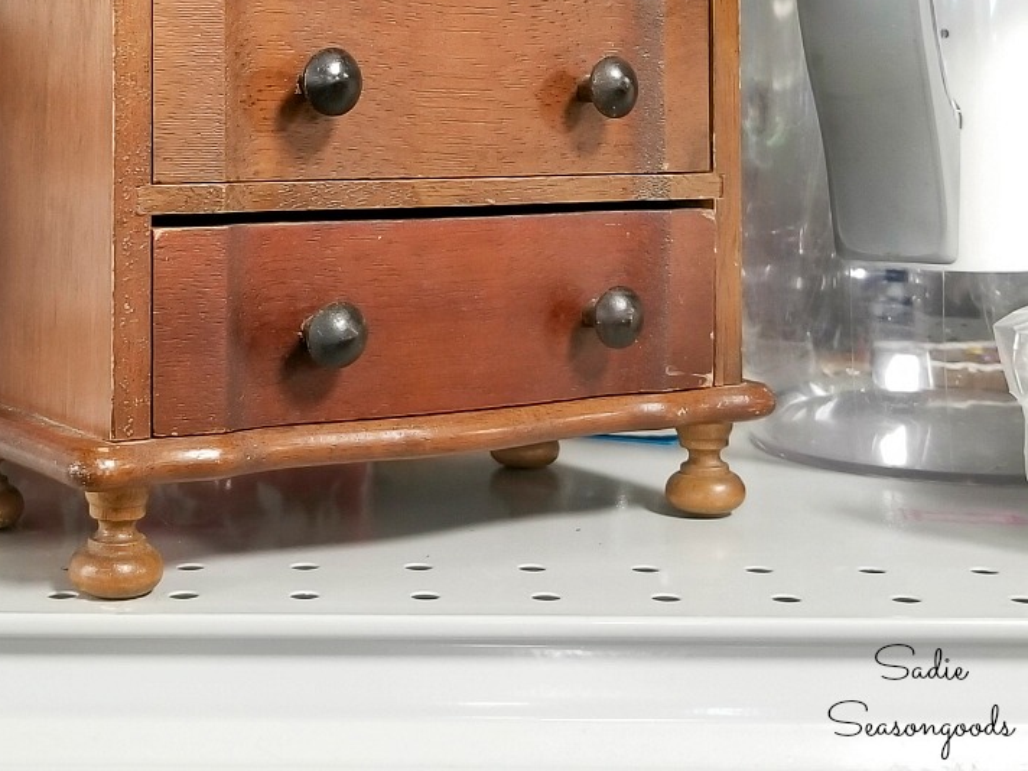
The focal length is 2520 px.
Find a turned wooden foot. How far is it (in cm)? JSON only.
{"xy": [116, 547], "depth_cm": 66.8}
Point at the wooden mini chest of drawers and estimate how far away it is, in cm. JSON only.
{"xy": [328, 98], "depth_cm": 68.5}
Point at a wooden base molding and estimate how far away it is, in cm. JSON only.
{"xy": [296, 445], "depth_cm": 68.5}
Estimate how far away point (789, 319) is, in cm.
84.4
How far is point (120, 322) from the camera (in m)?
0.668
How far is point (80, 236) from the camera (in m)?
0.686
